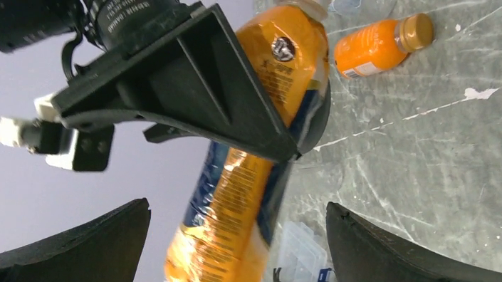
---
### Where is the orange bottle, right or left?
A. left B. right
B. right

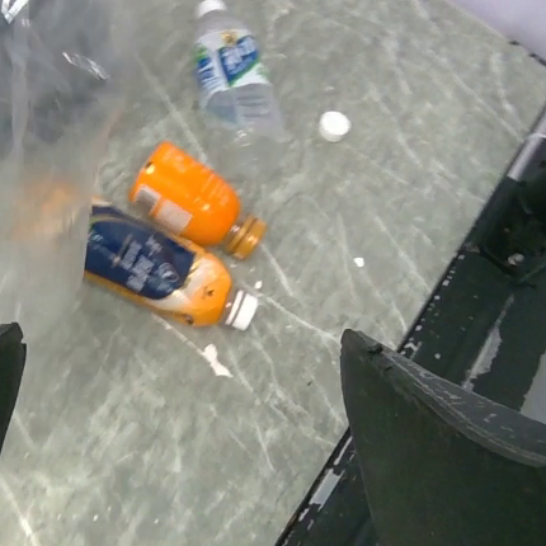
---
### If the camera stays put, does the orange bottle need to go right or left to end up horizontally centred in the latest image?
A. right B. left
A. right

